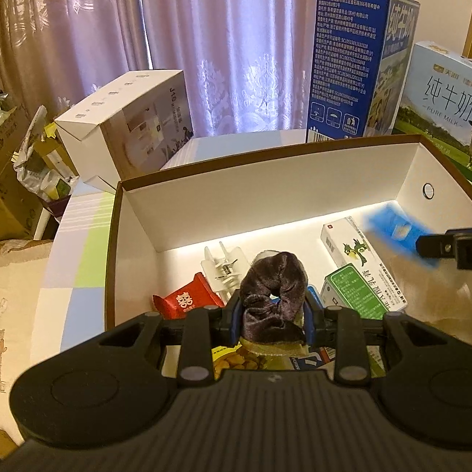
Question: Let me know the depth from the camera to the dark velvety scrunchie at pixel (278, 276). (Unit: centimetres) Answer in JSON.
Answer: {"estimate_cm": 13.6}

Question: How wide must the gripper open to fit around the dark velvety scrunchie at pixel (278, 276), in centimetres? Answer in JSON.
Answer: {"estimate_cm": 3.2}

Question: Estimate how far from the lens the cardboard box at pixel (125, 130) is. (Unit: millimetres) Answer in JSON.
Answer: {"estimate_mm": 304}

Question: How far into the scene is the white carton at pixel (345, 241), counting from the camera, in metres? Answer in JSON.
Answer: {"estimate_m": 0.294}

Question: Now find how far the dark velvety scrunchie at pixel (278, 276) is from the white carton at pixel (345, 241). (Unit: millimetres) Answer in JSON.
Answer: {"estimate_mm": 175}

